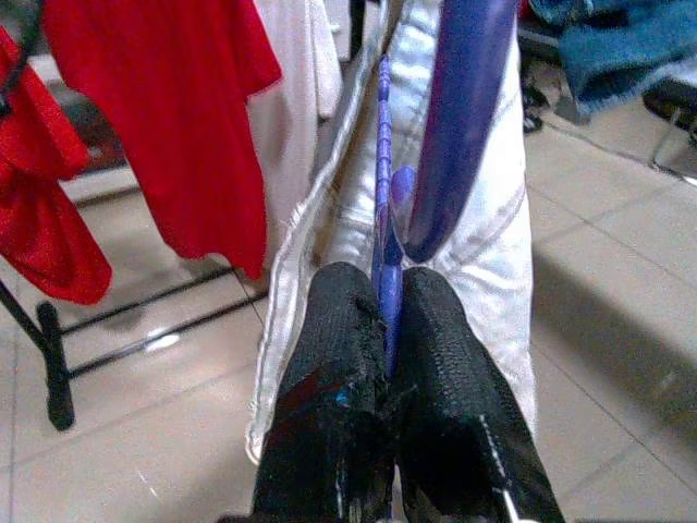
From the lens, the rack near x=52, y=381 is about 90 centimetres away.
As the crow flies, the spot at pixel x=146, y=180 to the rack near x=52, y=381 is 45 centimetres.
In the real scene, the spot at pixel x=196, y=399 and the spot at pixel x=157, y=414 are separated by 8 centimetres, point to point.
